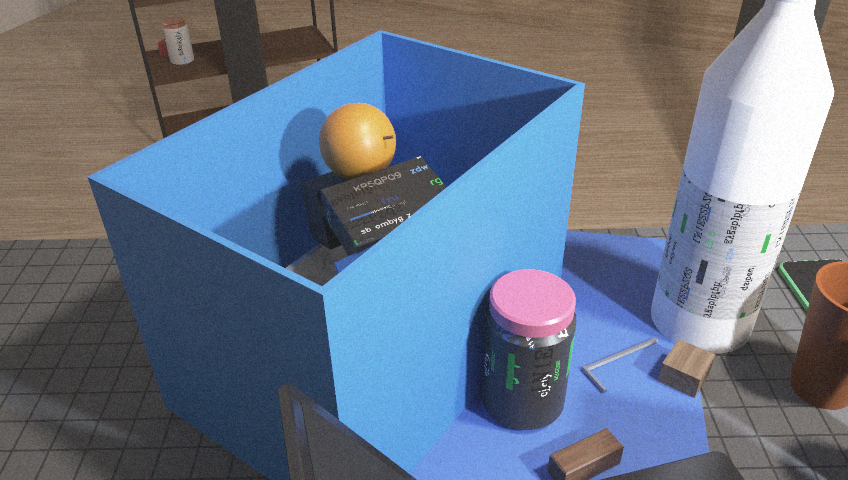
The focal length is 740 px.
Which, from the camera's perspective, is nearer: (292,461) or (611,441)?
(292,461)

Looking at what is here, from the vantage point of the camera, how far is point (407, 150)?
2.335ft

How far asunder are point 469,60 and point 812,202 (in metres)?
1.818

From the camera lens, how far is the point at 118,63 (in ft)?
9.683

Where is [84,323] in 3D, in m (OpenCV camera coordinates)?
(-0.315, 0.077, 0.684)

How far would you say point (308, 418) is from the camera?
385 millimetres

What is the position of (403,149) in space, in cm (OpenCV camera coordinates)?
(-2.0, -8.8, 71.4)

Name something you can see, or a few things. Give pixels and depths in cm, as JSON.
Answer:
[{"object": "jar", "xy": [527, 348], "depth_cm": 51.7}, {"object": "block", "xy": [586, 457], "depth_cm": 52.9}]

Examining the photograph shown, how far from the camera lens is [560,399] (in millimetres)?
565

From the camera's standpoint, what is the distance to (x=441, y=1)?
10.787 ft

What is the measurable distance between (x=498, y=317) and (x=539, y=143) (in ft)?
0.424

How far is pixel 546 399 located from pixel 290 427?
24.3 cm

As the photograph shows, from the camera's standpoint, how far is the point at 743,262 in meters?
0.578

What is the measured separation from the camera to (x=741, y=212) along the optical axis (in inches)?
21.73

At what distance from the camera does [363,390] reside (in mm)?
444

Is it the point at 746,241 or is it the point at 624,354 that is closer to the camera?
the point at 746,241

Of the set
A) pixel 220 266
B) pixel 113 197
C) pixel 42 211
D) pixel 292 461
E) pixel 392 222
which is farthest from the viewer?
pixel 42 211

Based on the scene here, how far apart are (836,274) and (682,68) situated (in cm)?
245.2
